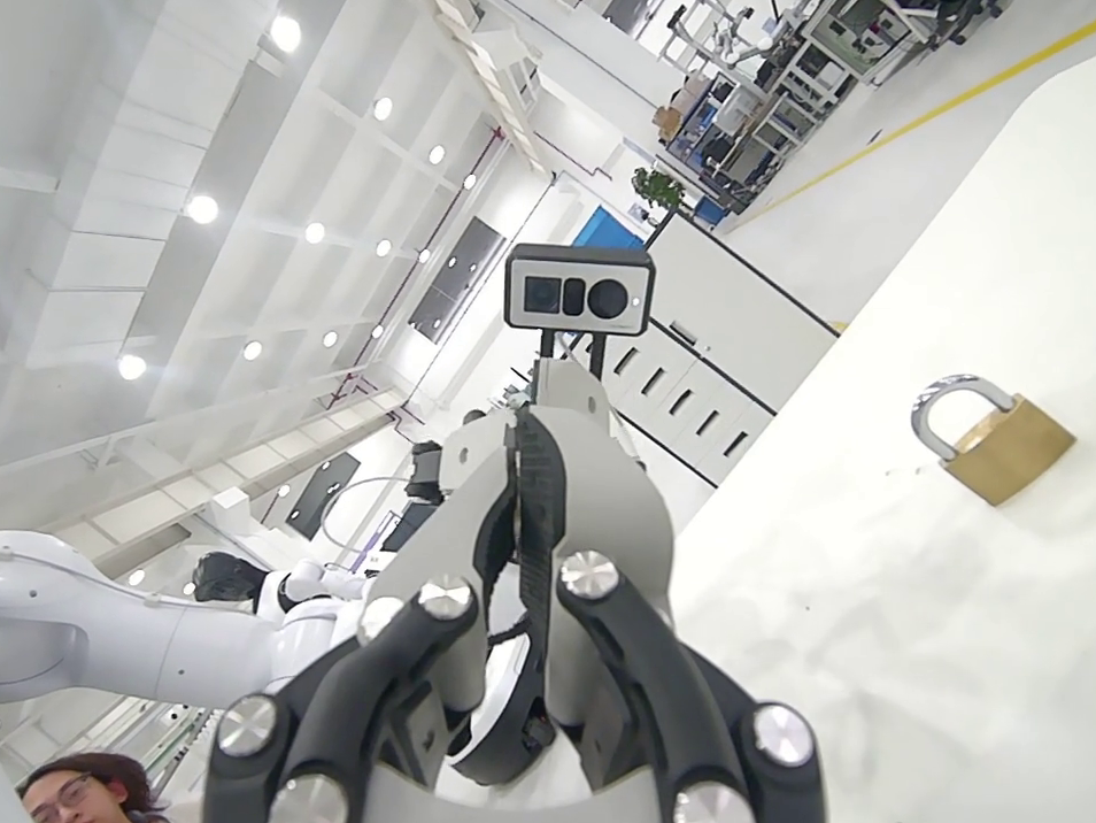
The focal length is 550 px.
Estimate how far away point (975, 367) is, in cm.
31.2
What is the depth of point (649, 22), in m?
5.821
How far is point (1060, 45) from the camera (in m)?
1.995
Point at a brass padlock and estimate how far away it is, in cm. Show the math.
Location: (1015, 446)
Opposite edges: (953, 475), (1015, 395)
Size in the image = sqrt((1015 - 953)^2 + (475 - 395)^2) = 101 px
True size ≈ 4.3 cm
Distance = focal length * true size / size in the image = 550 * 4.3 / 101 = 23.4 cm
